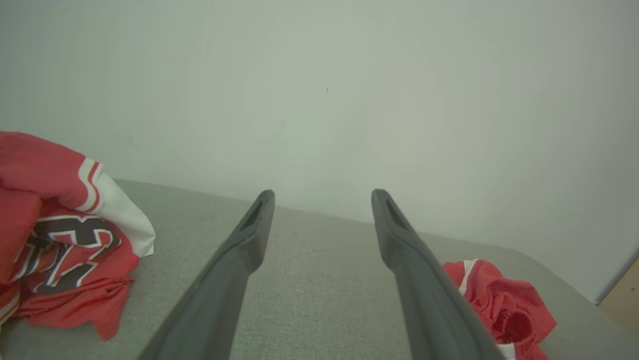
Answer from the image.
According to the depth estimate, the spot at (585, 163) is 72.8 centimetres from the camera.
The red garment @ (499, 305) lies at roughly 25.7 centimetres from the camera.
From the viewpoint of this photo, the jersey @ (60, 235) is 18.4 centimetres away.
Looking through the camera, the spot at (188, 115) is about 54.6 centimetres away.
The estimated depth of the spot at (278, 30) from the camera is 51.0 centimetres.
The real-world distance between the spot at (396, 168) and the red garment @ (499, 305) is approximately 44.0 centimetres.
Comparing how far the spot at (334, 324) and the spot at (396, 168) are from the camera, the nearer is the spot at (334, 324).
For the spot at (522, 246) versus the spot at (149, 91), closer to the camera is the spot at (149, 91).
